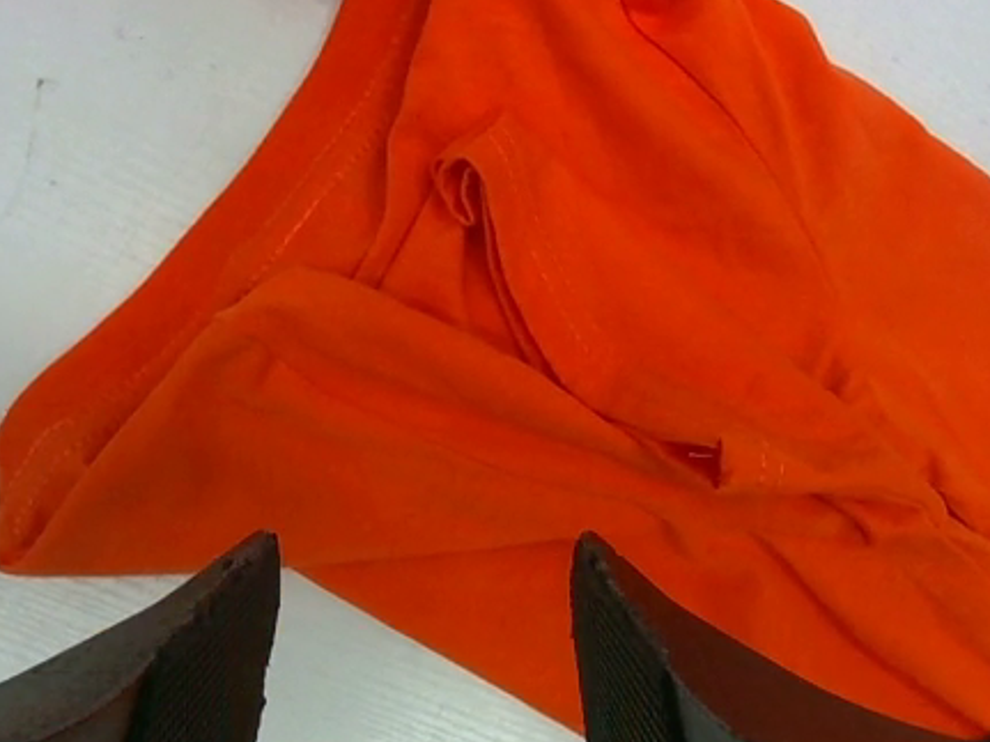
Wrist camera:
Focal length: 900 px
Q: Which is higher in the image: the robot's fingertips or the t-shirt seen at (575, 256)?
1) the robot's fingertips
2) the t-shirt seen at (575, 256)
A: 2)
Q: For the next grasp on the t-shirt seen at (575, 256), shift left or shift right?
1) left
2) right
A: 2)
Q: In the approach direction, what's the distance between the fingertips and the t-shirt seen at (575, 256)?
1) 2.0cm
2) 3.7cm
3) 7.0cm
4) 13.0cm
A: 4)
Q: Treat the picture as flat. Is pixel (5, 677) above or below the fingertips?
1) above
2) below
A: 2)
